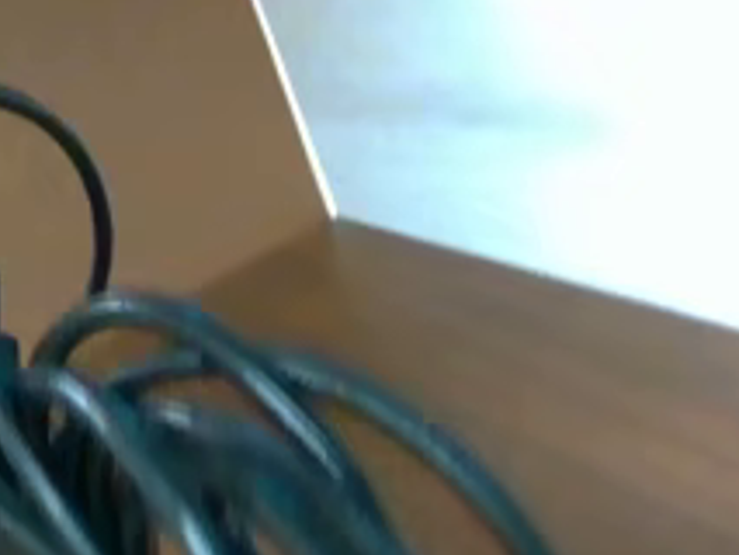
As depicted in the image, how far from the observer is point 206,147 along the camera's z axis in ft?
3.482

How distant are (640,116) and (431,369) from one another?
0.214 m

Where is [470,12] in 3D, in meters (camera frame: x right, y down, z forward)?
(0.065, -0.182, 0.818)

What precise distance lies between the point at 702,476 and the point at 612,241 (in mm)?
225

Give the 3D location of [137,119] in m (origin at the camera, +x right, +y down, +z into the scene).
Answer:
(-0.213, -0.143, 1.020)

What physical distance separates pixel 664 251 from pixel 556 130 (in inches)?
4.30

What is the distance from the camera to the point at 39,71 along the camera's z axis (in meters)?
0.965

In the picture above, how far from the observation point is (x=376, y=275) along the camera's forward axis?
3.224ft

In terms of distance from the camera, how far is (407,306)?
0.906 meters

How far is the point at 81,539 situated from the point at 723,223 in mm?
584

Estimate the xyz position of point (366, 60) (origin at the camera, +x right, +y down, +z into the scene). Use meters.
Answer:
(-0.008, -0.177, 0.961)

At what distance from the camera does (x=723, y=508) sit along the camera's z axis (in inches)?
23.13

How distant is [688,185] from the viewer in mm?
718

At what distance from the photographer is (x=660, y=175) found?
733 millimetres

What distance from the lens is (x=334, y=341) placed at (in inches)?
34.93

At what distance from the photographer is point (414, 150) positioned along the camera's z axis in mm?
962
